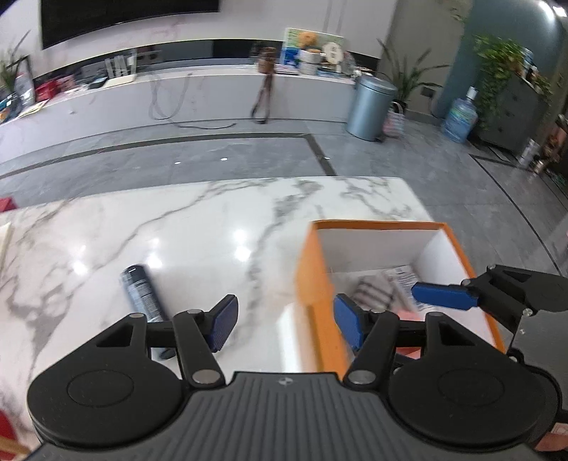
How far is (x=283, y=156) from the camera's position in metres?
1.301

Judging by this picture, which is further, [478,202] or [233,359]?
[478,202]

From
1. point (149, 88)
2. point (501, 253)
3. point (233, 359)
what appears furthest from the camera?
point (149, 88)

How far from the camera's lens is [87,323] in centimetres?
27.6

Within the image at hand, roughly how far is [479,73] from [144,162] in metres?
2.803

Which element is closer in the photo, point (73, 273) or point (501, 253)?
point (73, 273)

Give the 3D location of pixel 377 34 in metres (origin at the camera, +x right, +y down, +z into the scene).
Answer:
(0.658, -1.427, 1.383)

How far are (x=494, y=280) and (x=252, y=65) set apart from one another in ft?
5.714

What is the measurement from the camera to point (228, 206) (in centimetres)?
45.2

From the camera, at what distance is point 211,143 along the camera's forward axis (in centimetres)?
130.0

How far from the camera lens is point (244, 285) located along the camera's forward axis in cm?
36.0

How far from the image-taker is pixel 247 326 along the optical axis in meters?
0.321

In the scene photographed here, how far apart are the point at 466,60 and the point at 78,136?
3073 mm

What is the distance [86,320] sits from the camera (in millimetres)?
279

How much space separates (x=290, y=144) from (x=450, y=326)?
55.90 inches

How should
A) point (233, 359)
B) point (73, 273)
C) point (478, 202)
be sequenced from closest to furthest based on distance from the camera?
point (233, 359), point (73, 273), point (478, 202)

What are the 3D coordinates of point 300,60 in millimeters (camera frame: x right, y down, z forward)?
(100, -1118, 1414)

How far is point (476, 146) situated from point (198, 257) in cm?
283.4

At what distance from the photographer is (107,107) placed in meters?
1.164

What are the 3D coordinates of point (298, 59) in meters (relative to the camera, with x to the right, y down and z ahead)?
(0.090, -1.141, 1.431)

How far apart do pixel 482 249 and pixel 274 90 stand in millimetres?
1463

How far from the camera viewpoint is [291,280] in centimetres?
37.6

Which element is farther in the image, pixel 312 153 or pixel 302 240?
pixel 312 153
